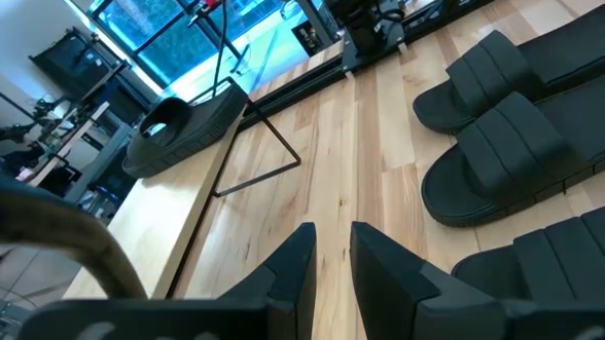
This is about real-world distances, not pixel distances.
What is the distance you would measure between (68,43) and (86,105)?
34.82 inches

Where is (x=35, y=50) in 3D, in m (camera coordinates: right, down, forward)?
(-3.031, -1.353, 3.797)

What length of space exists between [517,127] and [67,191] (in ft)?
12.01

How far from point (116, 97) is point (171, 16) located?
1274 millimetres

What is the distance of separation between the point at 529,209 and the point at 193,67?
5.06 metres

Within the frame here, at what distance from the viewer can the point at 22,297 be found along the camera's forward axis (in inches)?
138.84

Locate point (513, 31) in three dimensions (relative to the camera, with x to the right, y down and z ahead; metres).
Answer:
(0.295, -0.194, 0.464)

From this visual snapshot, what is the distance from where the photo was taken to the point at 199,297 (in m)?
0.48

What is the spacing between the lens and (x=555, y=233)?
21.3cm

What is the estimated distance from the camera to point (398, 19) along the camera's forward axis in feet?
2.04

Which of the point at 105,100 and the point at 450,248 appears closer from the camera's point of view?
the point at 450,248

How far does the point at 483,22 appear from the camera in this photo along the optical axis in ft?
1.71

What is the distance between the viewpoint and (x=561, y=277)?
194mm

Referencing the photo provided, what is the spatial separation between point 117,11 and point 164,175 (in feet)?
15.83

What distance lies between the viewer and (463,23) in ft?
1.81

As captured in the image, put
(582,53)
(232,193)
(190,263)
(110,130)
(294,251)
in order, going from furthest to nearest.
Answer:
(110,130) → (232,193) → (190,263) → (582,53) → (294,251)

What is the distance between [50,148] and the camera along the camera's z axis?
10.255ft

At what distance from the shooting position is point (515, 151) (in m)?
0.27

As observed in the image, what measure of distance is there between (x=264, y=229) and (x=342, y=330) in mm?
213

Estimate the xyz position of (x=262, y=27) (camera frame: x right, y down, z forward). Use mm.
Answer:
(-523, -1880, 4430)

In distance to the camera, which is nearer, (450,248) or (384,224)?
(450,248)

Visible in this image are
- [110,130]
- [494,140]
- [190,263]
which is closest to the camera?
[494,140]
